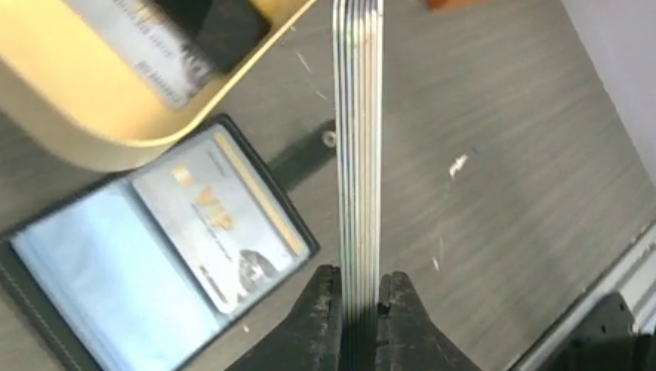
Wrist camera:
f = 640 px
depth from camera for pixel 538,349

Approx. 0.49 m.

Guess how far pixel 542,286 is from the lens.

Approx. 0.51 m.

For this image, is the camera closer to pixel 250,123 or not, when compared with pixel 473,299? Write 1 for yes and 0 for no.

1

